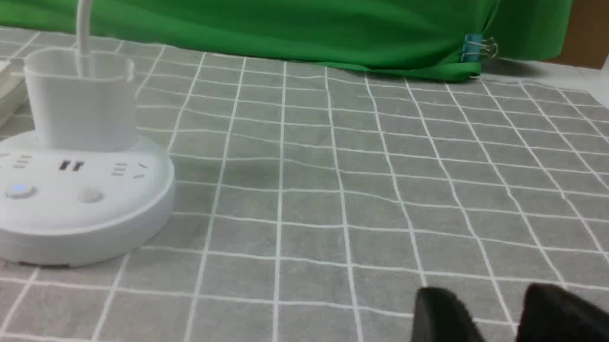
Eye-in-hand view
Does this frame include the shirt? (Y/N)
N
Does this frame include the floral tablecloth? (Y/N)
N
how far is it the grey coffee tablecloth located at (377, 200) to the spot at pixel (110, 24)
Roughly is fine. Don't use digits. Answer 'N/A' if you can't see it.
forty-one centimetres
